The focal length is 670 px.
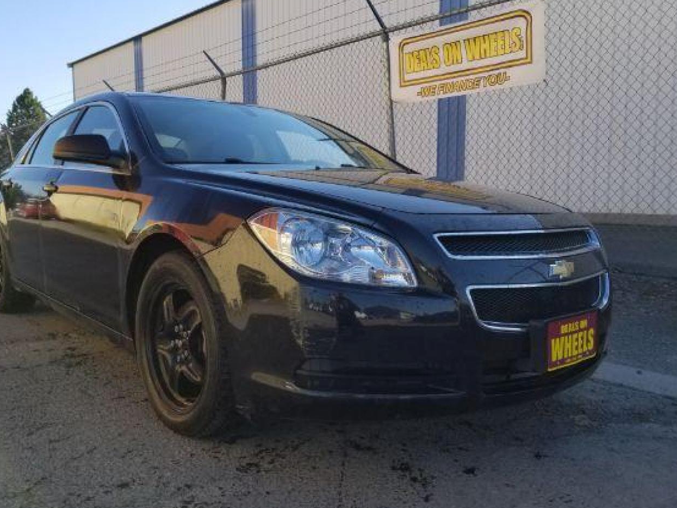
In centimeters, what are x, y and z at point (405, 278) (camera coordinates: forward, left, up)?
(235, -24, -9)

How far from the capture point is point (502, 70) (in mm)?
5983

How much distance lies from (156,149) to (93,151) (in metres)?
0.33

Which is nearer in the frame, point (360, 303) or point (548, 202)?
point (360, 303)

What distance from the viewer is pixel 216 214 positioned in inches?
105

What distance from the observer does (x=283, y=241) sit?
2417 millimetres

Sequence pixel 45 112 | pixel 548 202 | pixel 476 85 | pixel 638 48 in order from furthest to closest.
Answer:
pixel 45 112 > pixel 638 48 > pixel 476 85 > pixel 548 202

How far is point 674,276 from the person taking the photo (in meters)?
5.65

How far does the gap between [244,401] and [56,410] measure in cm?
127

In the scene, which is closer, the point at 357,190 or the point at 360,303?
the point at 360,303

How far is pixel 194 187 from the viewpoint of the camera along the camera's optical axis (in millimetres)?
2855

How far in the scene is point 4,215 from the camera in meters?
4.97

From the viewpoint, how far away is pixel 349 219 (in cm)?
241

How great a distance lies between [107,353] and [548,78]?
751 centimetres

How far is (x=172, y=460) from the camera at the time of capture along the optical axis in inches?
106

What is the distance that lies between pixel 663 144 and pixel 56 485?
328 inches

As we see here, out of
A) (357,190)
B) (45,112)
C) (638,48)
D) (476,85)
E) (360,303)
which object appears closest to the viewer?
(360,303)

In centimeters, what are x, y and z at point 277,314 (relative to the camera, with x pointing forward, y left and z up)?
(237, 22, -22)

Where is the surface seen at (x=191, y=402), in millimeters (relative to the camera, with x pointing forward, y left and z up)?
(2896, 643, -651)

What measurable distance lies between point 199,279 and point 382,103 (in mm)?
9067

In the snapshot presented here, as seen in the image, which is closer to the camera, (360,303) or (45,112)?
(360,303)

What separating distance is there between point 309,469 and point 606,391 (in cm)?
188

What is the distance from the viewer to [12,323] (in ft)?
16.4
